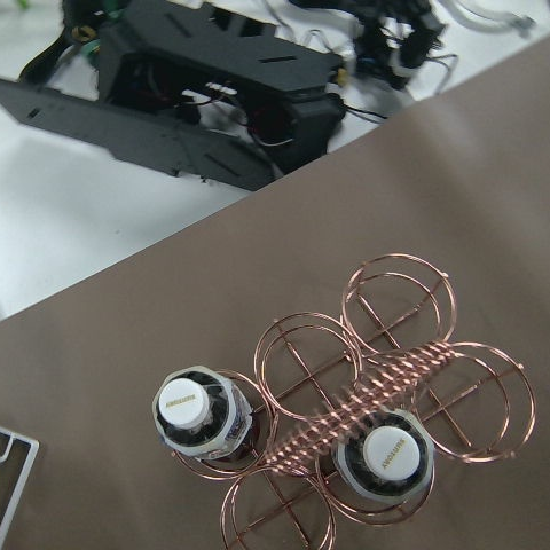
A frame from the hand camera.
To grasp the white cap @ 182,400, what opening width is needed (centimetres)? 3.3 centimetres
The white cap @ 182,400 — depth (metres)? 0.337 metres
